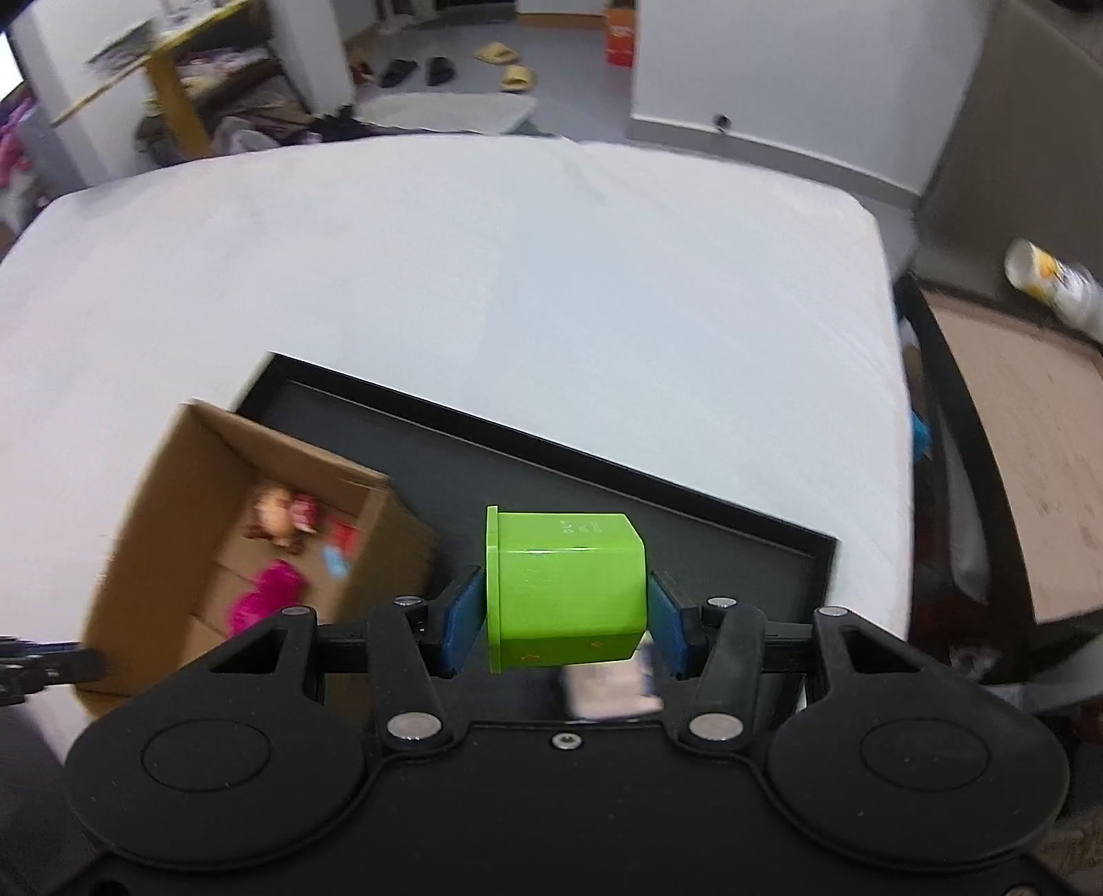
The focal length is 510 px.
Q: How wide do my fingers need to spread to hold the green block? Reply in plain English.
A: The physical width of the green block comes out to 4.0 centimeters.
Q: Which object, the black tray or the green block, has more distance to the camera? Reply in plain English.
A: Comparing the green block and the black tray, the more distant object is the black tray.
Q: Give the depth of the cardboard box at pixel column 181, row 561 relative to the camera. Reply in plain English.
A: The camera is separated from the cardboard box at pixel column 181, row 561 by 26.1 centimeters.
